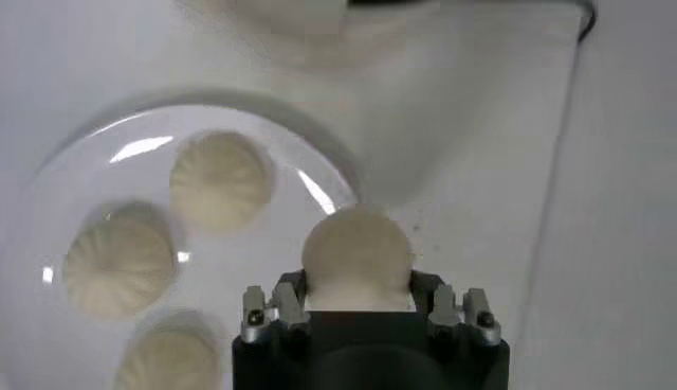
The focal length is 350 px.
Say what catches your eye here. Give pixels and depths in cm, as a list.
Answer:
- plate (62,190): 30.3 cm

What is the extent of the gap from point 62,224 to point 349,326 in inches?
11.86

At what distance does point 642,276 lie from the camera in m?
0.47

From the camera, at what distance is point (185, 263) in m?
0.34

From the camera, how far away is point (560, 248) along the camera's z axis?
1.456 ft

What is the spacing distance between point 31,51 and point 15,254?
18.1 centimetres

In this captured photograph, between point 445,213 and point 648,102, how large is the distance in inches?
12.94

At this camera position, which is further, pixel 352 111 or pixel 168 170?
pixel 352 111

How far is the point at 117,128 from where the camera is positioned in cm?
30.5

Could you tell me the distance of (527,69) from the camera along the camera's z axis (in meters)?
0.42

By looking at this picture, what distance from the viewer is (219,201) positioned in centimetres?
34.4

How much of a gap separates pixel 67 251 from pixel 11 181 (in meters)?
0.08

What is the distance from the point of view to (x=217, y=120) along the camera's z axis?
323 millimetres

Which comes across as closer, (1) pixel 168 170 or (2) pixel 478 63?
(1) pixel 168 170

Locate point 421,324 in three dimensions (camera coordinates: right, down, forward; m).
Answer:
(0.036, 0.058, 0.157)

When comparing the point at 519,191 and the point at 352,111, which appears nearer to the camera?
the point at 352,111

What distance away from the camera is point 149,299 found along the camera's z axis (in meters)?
0.34

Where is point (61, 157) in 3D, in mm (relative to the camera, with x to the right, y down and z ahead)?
(-242, -34, 296)
